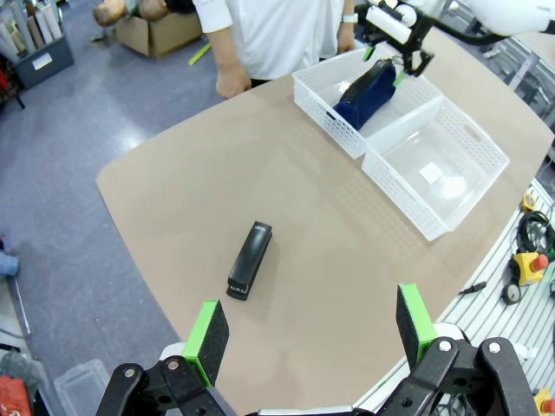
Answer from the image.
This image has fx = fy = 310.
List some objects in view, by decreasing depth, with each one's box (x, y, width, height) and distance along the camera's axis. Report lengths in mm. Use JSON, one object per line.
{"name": "cardboard box", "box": [115, 13, 87, 46], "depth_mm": 1929}
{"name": "dark grey storage bin", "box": [15, 36, 59, 52], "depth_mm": 1915}
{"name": "clear plastic container", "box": [54, 360, 55, 56], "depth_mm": 1062}
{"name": "coiled black cable", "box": [517, 211, 38, 52], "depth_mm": 706}
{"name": "white plastic basket", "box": [293, 44, 148, 115], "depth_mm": 669}
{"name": "white plastic basket", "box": [362, 97, 147, 144], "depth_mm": 617}
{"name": "dark blue pouch", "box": [334, 60, 62, 71], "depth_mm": 604}
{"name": "black stapler", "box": [226, 221, 46, 80], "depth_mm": 425}

